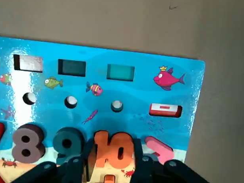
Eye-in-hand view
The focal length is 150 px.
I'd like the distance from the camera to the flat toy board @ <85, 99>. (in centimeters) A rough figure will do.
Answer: approx. 15 centimeters
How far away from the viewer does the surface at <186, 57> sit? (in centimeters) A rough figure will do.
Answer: approx. 15 centimeters
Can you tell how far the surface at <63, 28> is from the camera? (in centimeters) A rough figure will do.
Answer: approx. 14 centimeters
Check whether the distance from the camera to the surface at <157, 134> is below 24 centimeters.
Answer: yep
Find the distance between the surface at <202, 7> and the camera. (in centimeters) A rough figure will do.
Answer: approx. 14 centimeters
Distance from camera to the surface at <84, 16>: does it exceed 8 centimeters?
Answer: yep
